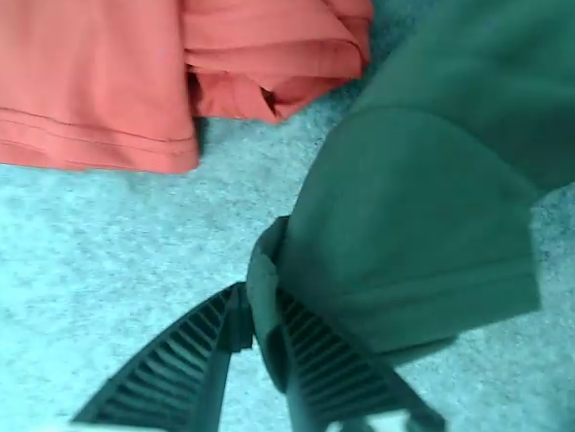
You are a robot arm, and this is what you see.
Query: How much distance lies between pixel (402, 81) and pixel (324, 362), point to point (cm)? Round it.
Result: They're about 12 centimetres apart.
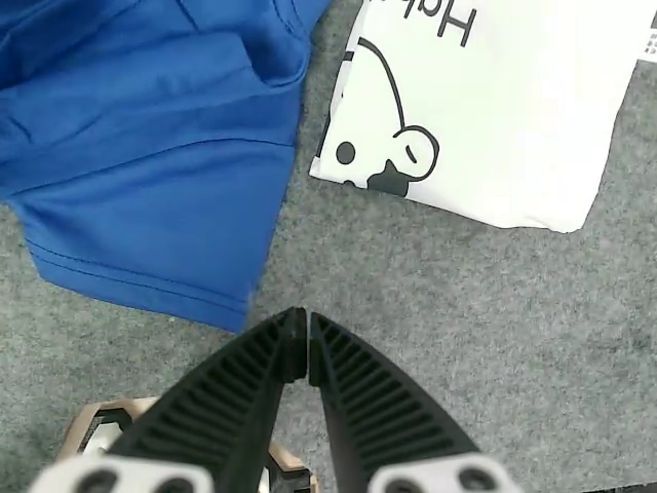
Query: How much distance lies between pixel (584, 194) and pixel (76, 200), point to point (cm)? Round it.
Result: They're about 26 centimetres apart.
